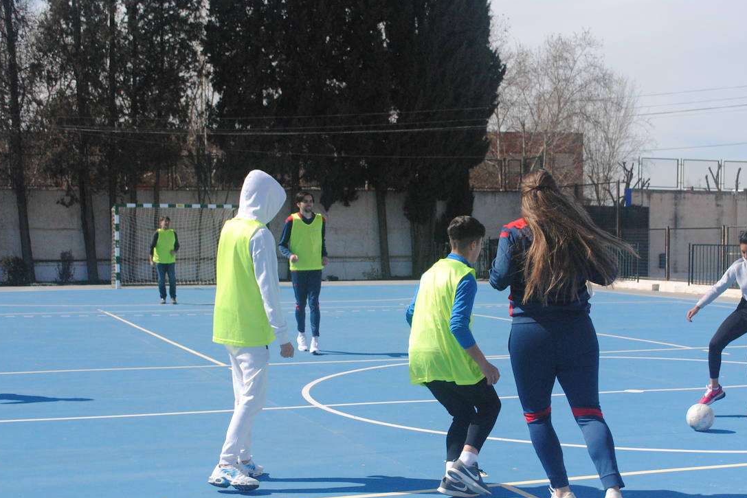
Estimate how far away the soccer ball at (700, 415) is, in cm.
759.4
